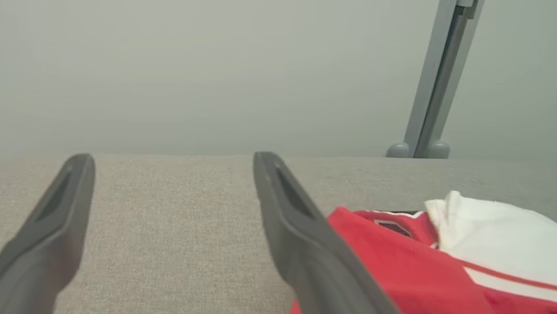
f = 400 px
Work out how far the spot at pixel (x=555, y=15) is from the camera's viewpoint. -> 744 millimetres
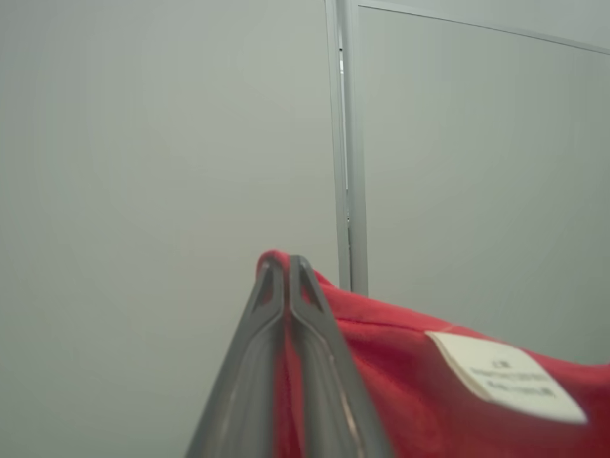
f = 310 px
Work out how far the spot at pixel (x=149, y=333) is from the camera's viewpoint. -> 492 millimetres
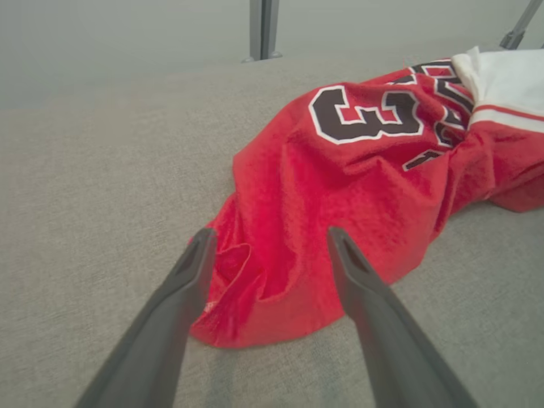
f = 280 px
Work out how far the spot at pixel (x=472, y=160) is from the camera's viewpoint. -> 176 millimetres
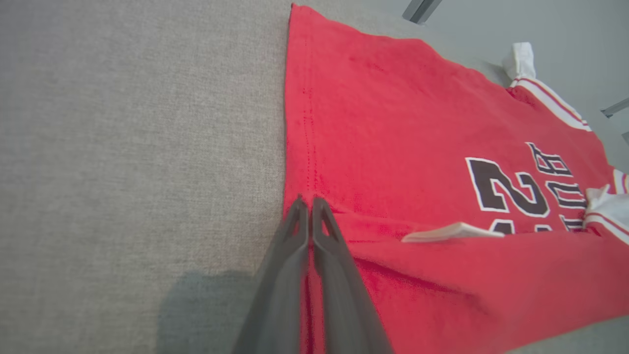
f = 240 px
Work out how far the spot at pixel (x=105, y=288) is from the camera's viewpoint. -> 89 millimetres
